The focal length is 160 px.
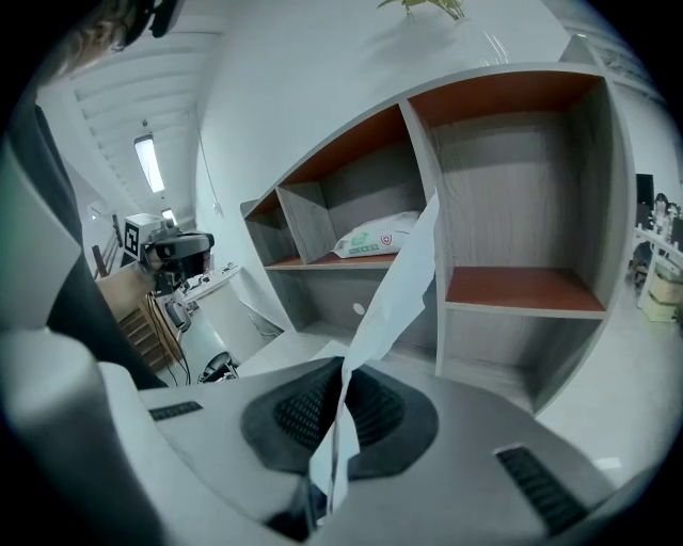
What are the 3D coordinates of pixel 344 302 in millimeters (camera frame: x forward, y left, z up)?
(609, -2, -102)

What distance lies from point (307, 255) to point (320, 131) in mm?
331

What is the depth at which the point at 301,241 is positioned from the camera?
393 millimetres

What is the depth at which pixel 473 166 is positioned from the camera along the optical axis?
0.197 m

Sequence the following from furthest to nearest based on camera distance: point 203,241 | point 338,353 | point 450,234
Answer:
1. point 338,353
2. point 450,234
3. point 203,241

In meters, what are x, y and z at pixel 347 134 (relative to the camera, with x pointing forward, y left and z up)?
(0.196, -0.006, 0.211)

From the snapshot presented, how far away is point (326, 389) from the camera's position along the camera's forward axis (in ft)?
0.270

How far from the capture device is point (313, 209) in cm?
41.2

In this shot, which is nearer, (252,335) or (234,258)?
(252,335)

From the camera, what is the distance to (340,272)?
54.1 centimetres

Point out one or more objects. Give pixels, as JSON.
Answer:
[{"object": "sheet", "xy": [400, 286]}]

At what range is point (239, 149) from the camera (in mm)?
600

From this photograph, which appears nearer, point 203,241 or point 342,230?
point 203,241

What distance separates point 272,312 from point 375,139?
1488 millimetres

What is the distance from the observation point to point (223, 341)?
103.1 centimetres

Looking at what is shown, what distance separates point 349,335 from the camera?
2.049 feet

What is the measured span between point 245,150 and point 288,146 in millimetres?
357

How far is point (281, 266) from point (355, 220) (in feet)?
0.931
